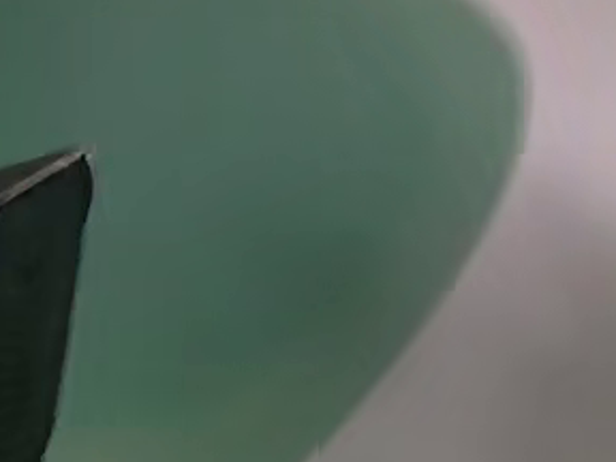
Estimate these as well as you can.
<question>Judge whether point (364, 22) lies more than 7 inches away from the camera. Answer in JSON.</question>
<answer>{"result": true}</answer>
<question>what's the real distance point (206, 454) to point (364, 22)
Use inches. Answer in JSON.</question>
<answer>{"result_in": 5.2}</answer>
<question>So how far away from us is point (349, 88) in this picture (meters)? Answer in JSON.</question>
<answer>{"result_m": 0.227}</answer>
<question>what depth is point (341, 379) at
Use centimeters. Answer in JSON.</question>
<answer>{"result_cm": 18.0}</answer>
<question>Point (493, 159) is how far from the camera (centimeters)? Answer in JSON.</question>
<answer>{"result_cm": 21.1}</answer>
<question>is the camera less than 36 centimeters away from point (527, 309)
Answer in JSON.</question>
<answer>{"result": true}</answer>
